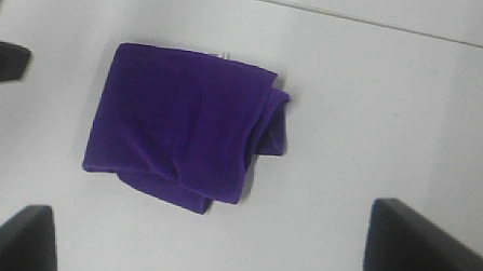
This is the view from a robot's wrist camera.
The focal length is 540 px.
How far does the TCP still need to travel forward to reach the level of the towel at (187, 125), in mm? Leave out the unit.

354

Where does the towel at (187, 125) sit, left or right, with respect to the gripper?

left

